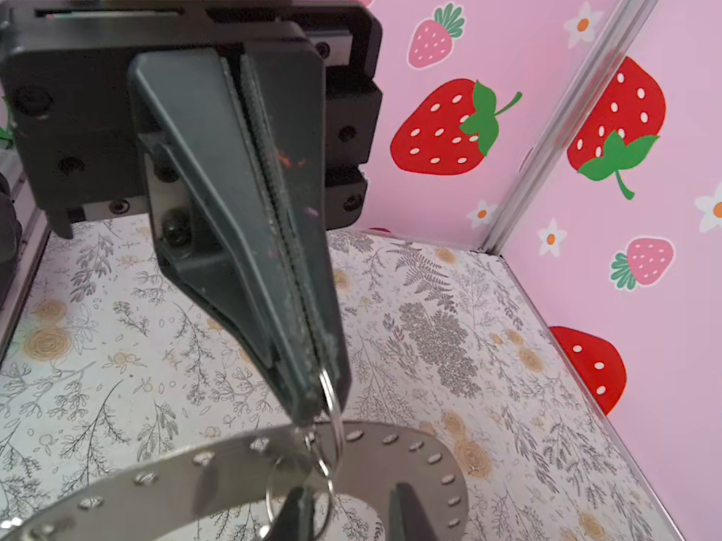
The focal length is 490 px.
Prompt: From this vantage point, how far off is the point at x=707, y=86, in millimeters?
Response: Around 639 mm

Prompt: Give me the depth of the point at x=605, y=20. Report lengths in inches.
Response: Around 29.1 in

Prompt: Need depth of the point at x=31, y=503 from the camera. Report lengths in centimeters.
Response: Around 37.6 cm

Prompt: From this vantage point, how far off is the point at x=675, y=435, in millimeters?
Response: Around 642 mm

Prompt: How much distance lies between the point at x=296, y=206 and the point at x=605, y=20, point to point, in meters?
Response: Around 0.821 m

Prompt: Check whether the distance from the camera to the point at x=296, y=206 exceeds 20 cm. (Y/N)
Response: N

